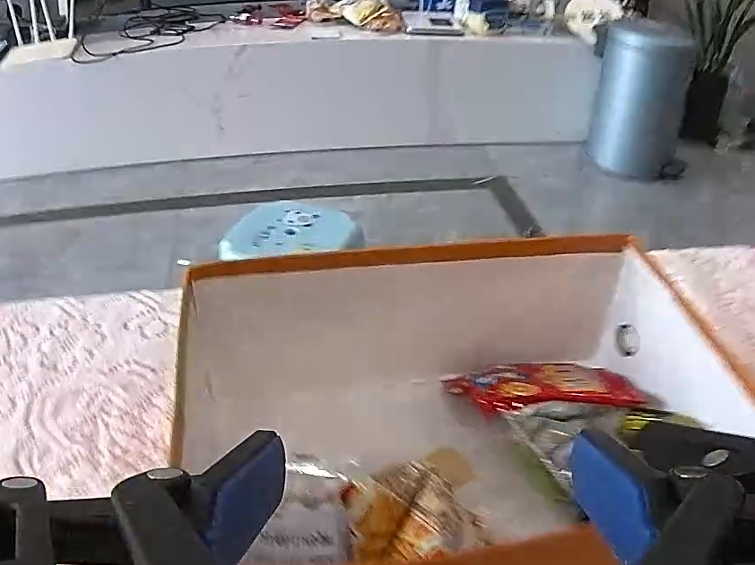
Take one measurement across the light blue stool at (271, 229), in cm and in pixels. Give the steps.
Real span ≈ 22.4 cm
Edges: (225, 234), (354, 221)
Span in pixels = √((354 − 225)² + (234 − 221)²) = 130 px
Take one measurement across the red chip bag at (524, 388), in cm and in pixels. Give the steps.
Real span ≈ 12.4 cm
Edges: (451, 393), (630, 382)
Span in pixels = √((630 − 451)² + (393 − 382)²) = 179 px
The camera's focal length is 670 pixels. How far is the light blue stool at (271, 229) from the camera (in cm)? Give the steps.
Depth = focal length × real span ÷ span in pixels = 670 × 22.4 ÷ 130 = 115.4 cm
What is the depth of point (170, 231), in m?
1.382
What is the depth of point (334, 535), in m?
0.286
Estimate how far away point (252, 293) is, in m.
0.397
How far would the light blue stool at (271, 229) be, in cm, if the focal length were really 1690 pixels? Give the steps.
Depth = focal length × real span ÷ span in pixels = 1690 × 22.4 ÷ 130 = 291.2 cm
